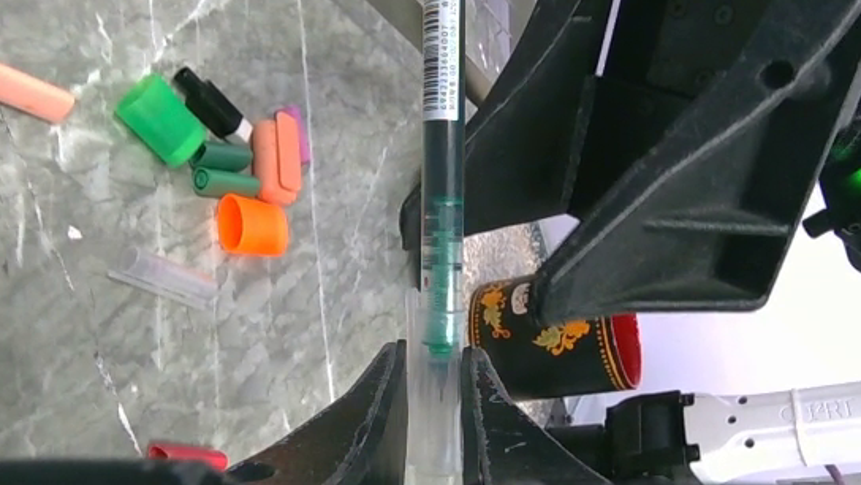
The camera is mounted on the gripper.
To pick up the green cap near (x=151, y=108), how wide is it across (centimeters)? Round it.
2 cm
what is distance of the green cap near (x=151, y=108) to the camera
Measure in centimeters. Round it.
25 cm
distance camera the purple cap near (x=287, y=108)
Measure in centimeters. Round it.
34 cm
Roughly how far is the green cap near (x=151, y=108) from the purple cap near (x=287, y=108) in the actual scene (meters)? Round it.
0.11 m
